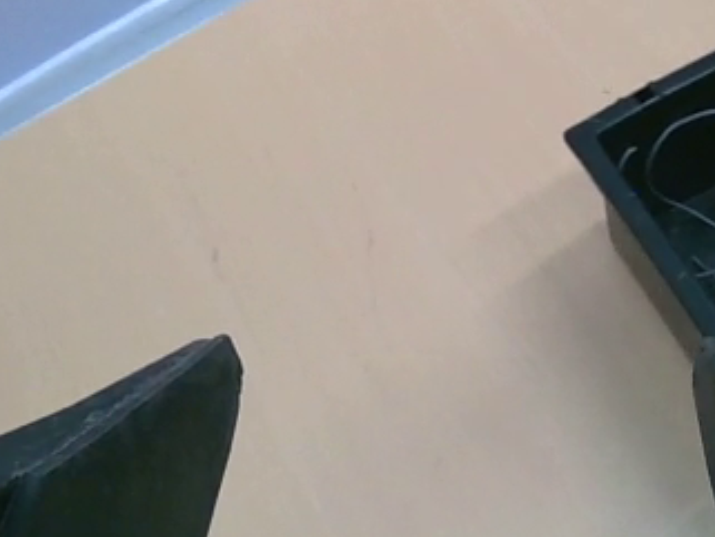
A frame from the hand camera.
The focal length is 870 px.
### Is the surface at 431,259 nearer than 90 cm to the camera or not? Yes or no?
yes

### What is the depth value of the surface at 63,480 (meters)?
approximately 0.099 m

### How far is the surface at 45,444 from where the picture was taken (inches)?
approximately 4.1 in

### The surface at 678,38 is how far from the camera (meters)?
approximately 0.423 m

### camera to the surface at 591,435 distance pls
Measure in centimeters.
approximately 34.2 cm

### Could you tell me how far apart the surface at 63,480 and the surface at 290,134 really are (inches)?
approximately 15.1 in

